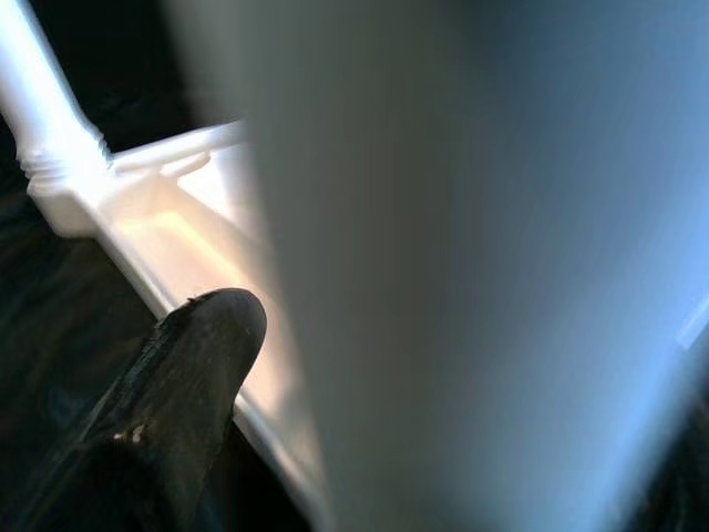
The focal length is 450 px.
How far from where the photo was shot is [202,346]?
0.229 feet

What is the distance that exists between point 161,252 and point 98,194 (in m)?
0.085

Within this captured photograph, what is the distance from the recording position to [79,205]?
272 millimetres

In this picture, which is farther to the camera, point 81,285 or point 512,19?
point 81,285

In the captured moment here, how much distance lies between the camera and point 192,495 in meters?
0.058

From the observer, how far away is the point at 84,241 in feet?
0.897

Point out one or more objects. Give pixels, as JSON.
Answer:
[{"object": "leg", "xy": [465, 267]}]

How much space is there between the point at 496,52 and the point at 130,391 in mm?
98

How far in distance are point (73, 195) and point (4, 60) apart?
0.258 feet

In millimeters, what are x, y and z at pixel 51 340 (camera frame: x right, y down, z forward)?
(-136, 36, 200)

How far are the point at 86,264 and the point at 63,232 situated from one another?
0.149ft

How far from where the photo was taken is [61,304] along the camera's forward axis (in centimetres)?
22.2

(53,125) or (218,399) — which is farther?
(53,125)

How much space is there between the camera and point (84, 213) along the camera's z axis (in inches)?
10.66

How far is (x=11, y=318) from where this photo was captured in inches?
8.45

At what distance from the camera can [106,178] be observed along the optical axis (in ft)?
0.954

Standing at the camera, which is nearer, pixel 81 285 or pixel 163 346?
pixel 163 346

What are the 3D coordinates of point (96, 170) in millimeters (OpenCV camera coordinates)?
(-169, -59, 292)
